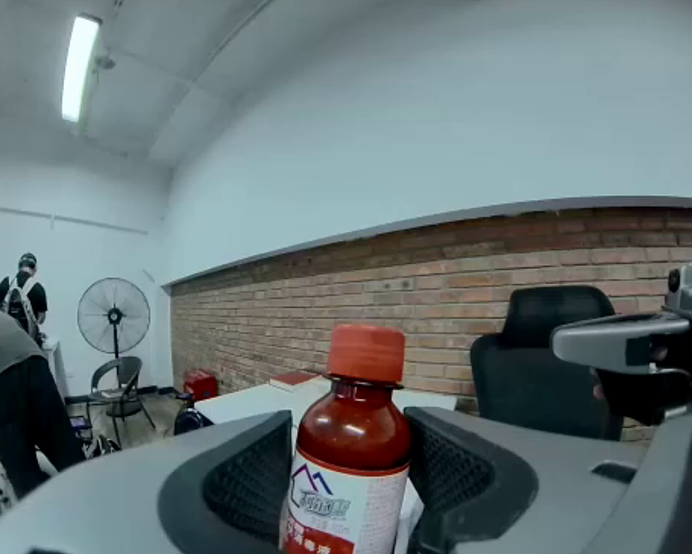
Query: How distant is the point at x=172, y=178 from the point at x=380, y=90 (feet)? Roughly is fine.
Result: ~11 feet
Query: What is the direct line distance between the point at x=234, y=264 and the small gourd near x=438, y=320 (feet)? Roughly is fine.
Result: I'd need a view that shows the small gourd, and this one doesn't.
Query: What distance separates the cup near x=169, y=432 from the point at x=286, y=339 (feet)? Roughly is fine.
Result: I can't tell, because I don't see any cup.
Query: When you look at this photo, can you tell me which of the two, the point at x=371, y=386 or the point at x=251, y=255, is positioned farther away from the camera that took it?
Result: The point at x=251, y=255 is the farther one.
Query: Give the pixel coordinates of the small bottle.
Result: x=346, y=484
